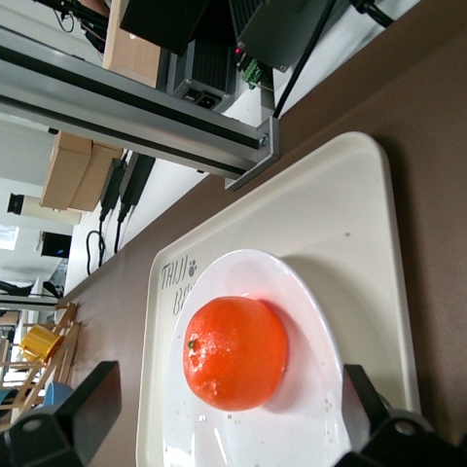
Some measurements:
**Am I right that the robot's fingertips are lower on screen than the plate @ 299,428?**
no

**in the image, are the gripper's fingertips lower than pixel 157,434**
no

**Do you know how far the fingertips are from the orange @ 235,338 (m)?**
approximately 0.060 m

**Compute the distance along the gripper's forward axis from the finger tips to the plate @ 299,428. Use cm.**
approximately 6.0 cm

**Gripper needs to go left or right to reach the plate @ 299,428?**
right

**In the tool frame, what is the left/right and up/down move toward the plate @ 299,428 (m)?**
right: 0.036 m, then down: 0.067 m

